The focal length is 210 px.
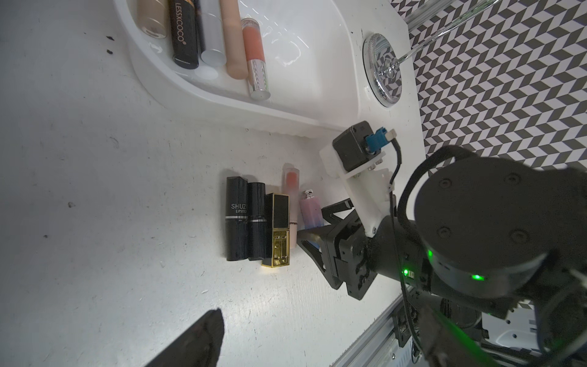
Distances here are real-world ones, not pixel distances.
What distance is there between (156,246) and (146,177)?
0.180 ft

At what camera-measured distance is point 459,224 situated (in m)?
0.10

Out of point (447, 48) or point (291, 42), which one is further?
point (447, 48)

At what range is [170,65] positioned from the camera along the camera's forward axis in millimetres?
190

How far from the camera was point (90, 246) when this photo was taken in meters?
0.14

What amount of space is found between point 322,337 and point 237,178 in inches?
9.18

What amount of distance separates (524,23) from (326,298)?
2.636 ft

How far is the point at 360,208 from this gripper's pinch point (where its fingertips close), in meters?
0.11

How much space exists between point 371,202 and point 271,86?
195mm

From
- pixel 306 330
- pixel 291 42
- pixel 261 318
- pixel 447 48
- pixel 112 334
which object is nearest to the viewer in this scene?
pixel 112 334

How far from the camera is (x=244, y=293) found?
0.22 meters

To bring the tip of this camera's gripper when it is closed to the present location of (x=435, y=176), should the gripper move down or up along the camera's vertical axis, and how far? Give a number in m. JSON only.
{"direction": "up", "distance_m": 0.062}

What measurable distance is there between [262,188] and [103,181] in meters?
0.12

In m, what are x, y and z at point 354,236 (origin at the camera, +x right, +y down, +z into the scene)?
(0.040, 0.034, 0.190)

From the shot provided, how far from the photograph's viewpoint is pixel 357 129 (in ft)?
0.59

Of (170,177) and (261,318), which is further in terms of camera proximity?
(261,318)

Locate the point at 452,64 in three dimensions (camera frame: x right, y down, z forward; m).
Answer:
(0.439, -0.393, 0.643)

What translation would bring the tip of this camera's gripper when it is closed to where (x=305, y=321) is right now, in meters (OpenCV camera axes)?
(-0.008, 0.102, 0.175)

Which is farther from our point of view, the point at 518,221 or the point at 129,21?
the point at 129,21

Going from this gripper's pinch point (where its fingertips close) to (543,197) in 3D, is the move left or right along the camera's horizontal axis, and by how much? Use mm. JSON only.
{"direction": "right", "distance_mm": 97}

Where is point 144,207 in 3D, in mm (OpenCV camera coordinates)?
(-138, 8, 168)

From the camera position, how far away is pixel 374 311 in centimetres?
38.2

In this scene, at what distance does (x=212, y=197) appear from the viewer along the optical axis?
0.21 metres

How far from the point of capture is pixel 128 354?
0.499 feet

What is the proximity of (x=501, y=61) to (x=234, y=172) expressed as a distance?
77.1 centimetres

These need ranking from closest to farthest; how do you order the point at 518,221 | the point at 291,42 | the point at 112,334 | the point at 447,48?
the point at 518,221 < the point at 112,334 < the point at 291,42 < the point at 447,48

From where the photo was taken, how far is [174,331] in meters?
0.17
